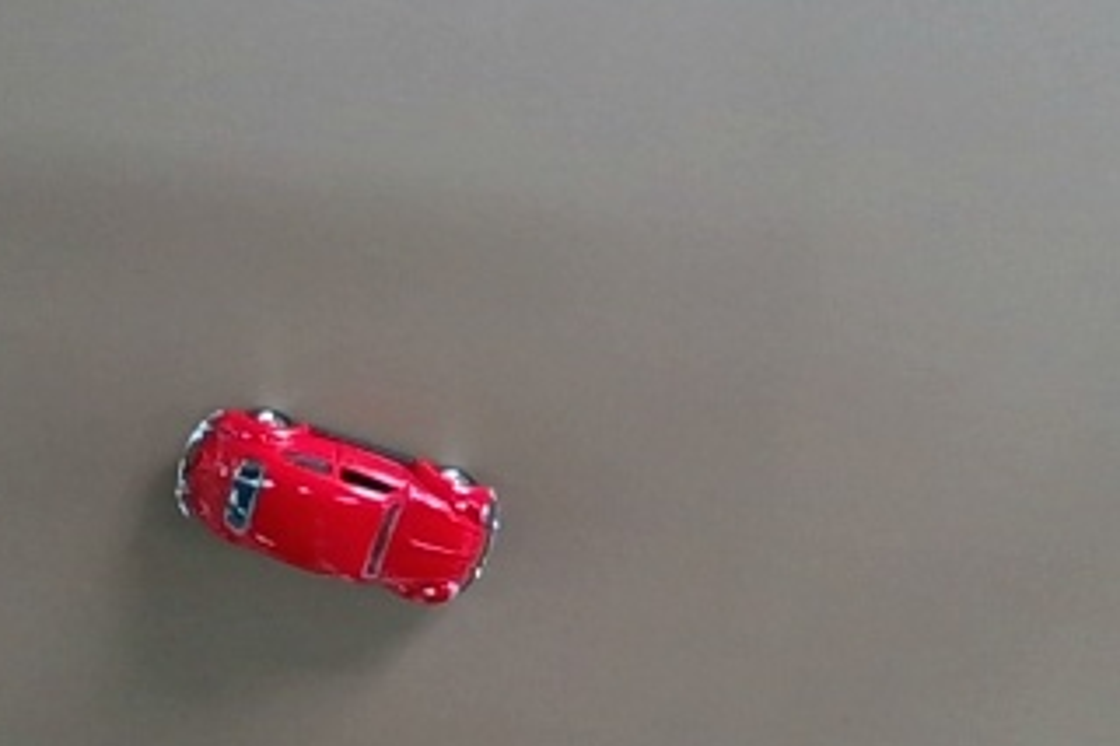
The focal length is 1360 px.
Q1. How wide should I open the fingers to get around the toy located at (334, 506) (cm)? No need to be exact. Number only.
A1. 5

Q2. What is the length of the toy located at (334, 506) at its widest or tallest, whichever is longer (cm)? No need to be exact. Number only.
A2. 11

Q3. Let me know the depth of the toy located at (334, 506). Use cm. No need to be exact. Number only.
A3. 45

